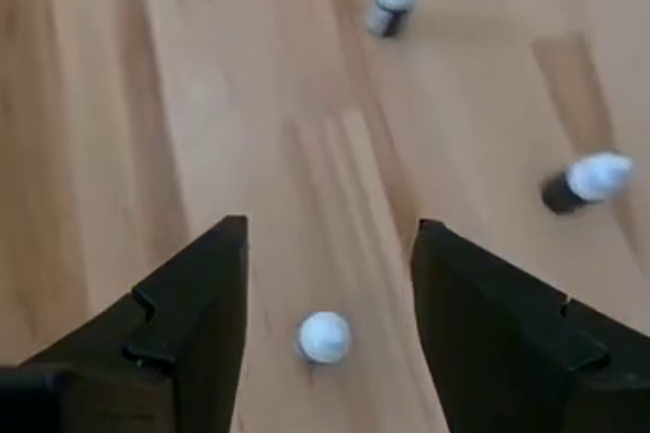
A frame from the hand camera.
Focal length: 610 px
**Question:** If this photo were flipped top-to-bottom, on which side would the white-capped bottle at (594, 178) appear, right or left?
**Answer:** Right

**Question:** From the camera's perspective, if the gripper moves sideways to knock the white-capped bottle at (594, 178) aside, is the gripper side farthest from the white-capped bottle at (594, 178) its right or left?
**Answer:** Left

